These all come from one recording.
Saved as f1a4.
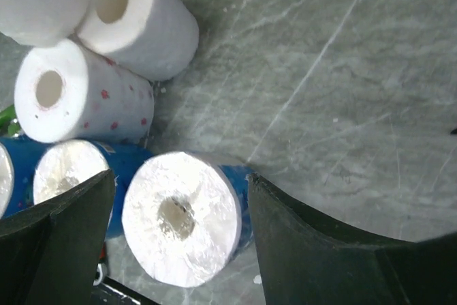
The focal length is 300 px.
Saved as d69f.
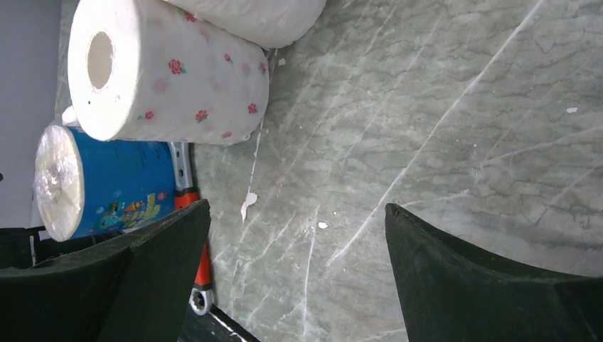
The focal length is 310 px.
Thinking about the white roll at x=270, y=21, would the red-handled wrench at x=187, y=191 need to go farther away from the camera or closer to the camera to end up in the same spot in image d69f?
closer

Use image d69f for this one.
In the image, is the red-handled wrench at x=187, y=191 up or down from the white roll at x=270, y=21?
down

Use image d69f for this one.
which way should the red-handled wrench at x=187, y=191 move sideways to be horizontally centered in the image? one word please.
right

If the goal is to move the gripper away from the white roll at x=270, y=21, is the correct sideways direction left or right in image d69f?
right

